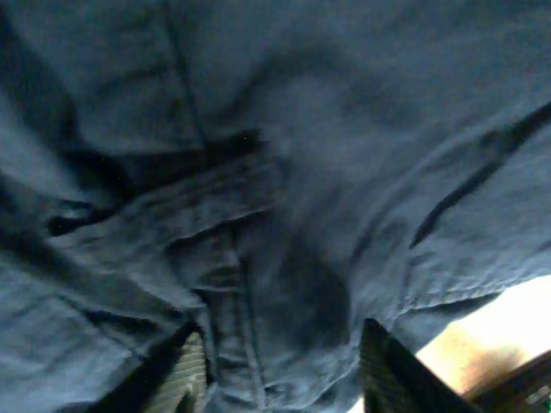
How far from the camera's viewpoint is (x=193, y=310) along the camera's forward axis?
0.098m

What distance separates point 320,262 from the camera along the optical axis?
0.375 ft

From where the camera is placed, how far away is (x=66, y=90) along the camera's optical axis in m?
0.064

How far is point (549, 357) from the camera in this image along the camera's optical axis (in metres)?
0.383

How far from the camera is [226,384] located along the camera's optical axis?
119 millimetres

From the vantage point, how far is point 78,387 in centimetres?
9.9

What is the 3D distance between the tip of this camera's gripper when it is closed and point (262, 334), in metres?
0.017

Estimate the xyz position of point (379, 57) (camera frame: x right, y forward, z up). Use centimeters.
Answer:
(2.5, 9.0, 3.6)

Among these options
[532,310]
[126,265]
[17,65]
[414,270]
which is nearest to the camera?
[17,65]

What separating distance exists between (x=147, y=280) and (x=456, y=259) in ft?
0.414

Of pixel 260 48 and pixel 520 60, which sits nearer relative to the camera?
pixel 260 48

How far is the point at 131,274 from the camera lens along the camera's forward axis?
3.29 inches

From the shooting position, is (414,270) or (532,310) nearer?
(414,270)

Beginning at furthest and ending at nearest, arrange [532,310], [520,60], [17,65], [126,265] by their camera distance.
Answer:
[532,310]
[520,60]
[126,265]
[17,65]

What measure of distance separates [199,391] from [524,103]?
141mm

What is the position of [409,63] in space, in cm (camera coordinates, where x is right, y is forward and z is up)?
(3.5, 9.6, 3.7)

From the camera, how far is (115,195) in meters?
0.077

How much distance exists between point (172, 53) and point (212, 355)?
8.2 centimetres

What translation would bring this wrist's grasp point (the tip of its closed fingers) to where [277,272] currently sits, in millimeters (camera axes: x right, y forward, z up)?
(-1, 11, 15)

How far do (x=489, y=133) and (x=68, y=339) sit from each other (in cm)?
14.2

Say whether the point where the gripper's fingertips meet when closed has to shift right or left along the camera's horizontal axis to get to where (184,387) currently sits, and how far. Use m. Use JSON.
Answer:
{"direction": "left", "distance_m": 0.021}

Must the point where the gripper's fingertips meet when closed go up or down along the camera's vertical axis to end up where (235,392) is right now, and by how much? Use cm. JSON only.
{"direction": "down", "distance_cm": 2.7}

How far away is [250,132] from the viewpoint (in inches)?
3.26

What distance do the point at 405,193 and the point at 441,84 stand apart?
0.113 feet

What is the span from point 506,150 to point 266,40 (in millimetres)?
110

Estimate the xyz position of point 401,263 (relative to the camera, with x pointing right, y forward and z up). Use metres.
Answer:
(0.047, 0.138, -0.021)
